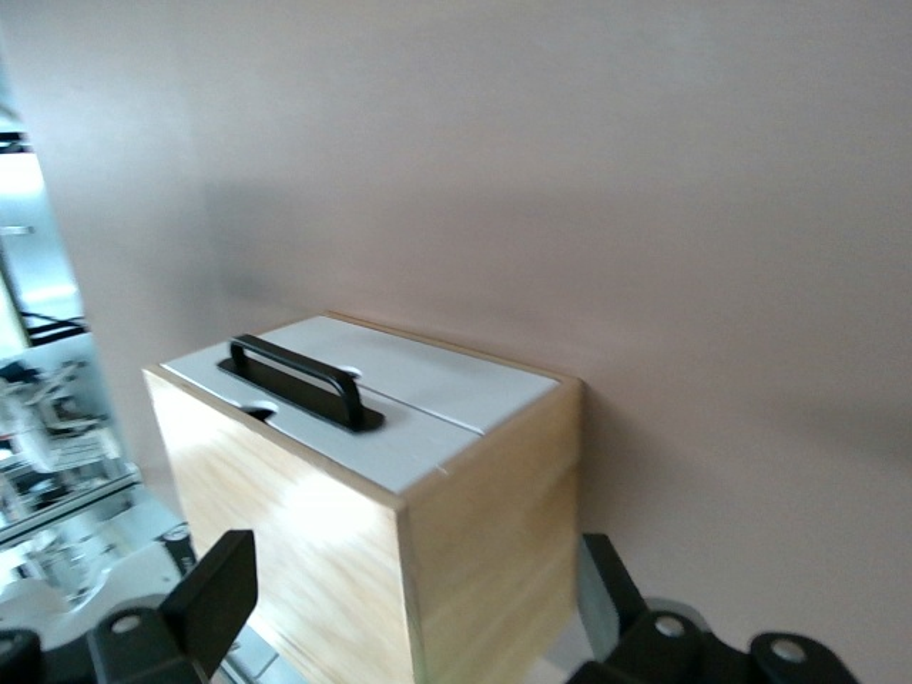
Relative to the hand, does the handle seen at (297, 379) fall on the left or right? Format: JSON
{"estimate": "left"}
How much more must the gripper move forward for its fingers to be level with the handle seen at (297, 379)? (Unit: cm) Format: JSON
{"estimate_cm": 27.1}
